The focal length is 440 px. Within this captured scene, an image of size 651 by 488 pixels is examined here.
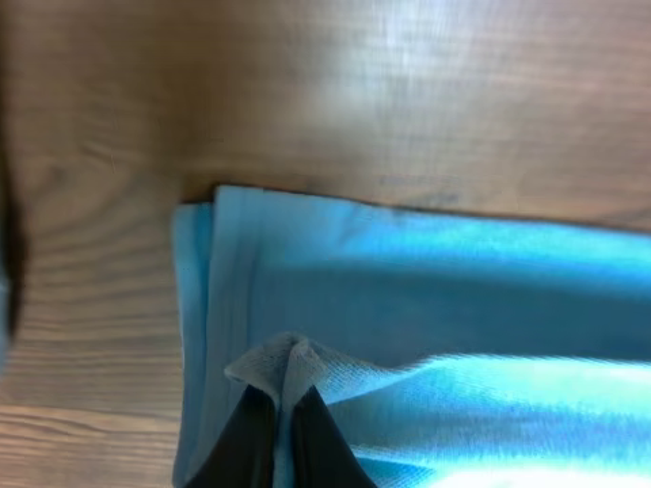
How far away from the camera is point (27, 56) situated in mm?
139

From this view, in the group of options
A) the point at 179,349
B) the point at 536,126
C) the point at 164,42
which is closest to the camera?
the point at 164,42

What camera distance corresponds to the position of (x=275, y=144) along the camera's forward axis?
6.20 inches

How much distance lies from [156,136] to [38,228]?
0.207 ft

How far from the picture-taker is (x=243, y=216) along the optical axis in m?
0.165

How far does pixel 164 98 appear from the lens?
14.8 centimetres

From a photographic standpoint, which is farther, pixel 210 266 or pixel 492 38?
pixel 210 266

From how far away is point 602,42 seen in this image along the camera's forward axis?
152mm

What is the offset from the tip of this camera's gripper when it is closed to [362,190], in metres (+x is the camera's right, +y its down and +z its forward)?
(0.023, -0.054, 0.072)

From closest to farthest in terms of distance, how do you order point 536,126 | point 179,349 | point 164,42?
point 164,42
point 536,126
point 179,349

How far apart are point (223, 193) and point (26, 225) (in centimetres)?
8.1

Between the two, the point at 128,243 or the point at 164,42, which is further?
the point at 128,243

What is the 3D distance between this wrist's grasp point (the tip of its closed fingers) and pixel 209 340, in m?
0.096

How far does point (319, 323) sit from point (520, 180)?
0.306 ft

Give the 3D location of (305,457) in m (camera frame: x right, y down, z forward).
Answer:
(-0.003, 0.030, 0.062)

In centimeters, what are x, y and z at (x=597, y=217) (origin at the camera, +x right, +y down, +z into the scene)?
(10.4, -1.0, 17.7)

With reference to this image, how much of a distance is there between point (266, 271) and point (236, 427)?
106 millimetres

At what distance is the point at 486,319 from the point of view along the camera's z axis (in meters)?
0.186

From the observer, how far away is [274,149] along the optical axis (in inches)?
6.24

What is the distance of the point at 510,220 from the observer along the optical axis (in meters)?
0.176

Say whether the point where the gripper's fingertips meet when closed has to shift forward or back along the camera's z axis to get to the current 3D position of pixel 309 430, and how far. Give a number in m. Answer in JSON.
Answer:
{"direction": "back", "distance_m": 0.025}

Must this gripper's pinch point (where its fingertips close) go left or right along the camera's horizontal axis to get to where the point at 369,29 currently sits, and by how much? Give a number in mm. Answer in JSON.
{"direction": "right", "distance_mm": 24}

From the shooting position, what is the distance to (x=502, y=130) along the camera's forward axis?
161mm

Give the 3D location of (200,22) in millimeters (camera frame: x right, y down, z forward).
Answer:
(-41, -72, 140)

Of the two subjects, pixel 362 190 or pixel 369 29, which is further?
pixel 362 190

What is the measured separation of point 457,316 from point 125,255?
137 millimetres

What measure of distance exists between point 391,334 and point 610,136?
0.107m
